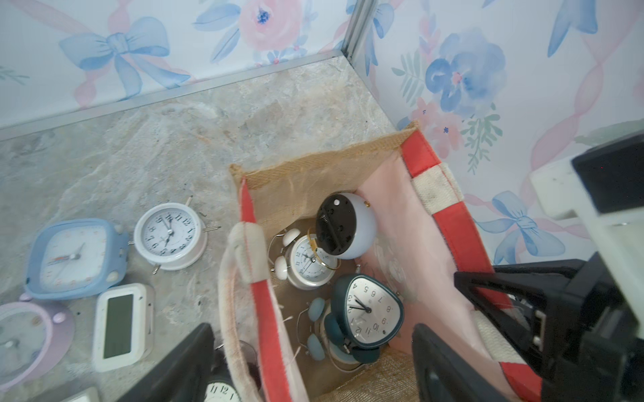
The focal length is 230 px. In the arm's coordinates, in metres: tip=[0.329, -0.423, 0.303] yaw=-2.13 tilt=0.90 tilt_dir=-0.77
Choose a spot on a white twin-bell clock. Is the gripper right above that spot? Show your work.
White twin-bell clock: at (306, 265)
Spot straight below the gripper: (271, 314)
Offset right in the image ~ 0.045 m
Offset up in the image ~ 0.066 m
Image right, in the arm's axes = (cos(yaw), sin(yaw)) = (cos(-2.13), sin(-2.13)) = (-0.531, -0.848)
Image up, in the arm's axes = (-sin(yaw), cos(yaw)) = (0.848, -0.531)
Move = offset right * image right + offset up * image up = 0.045 * (-0.531, -0.848) + 0.066 * (0.848, -0.531) = (0.032, -0.073) m
New position = tip + move = (0.329, -0.423) + (0.032, -0.073) = (0.361, -0.496) m
Distance to move = sqrt(0.032**2 + (-0.073)**2) = 0.080 m
Lined up (within 0.02 m)? 0.080 >= 0.02, so no
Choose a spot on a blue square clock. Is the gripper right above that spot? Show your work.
Blue square clock: at (74, 257)
Spot straight below the gripper: (271, 314)
Offset right in the image ~ -0.250 m
Offset up in the image ~ 0.064 m
Image right, in the arm's axes = (cos(yaw), sin(yaw)) = (cos(-2.13), sin(-2.13)) = (-0.531, -0.848)
Image up, in the arm's axes = (-sin(yaw), cos(yaw)) = (0.848, -0.531)
Move = offset right * image right + offset up * image up = -0.250 * (-0.531, -0.848) + 0.064 * (0.848, -0.531) = (0.187, 0.178) m
New position = tip + move = (0.329, -0.423) + (0.187, 0.178) = (0.516, -0.245) m
Distance to move = sqrt(0.187**2 + 0.178**2) = 0.258 m
Lined up (within 0.02 m)? 0.258 >= 0.02, so no
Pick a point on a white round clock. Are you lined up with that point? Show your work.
White round clock: at (168, 236)
Spot straight below the gripper: (271, 314)
Offset right in the image ~ -0.152 m
Offset up in the image ~ 0.095 m
Image right, in the arm's axes = (cos(yaw), sin(yaw)) = (cos(-2.13), sin(-2.13)) = (-0.531, -0.848)
Image up, in the arm's axes = (-sin(yaw), cos(yaw)) = (0.848, -0.531)
Move = offset right * image right + offset up * image up = -0.152 * (-0.531, -0.848) + 0.095 * (0.848, -0.531) = (0.161, 0.078) m
New position = tip + move = (0.329, -0.423) + (0.161, 0.078) = (0.490, -0.345) m
Distance to move = sqrt(0.161**2 + 0.078**2) = 0.179 m
Lined up (within 0.02 m)? 0.179 >= 0.02, so no
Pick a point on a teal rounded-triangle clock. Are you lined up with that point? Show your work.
Teal rounded-triangle clock: at (367, 310)
Spot straight below the gripper: (271, 314)
Offset right in the image ~ 0.114 m
Offset up in the image ~ 0.006 m
Image right, in the arm's axes = (cos(yaw), sin(yaw)) = (cos(-2.13), sin(-2.13)) = (-0.531, -0.848)
Image up, in the arm's axes = (-sin(yaw), cos(yaw)) = (0.848, -0.531)
Move = offset right * image right + offset up * image up = 0.114 * (-0.531, -0.848) + 0.006 * (0.848, -0.531) = (-0.055, -0.100) m
New position = tip + move = (0.329, -0.423) + (-0.055, -0.100) = (0.274, -0.523) m
Distance to move = sqrt((-0.055)**2 + (-0.100)**2) = 0.114 m
Lined up (within 0.02 m)? 0.114 >= 0.02, so no
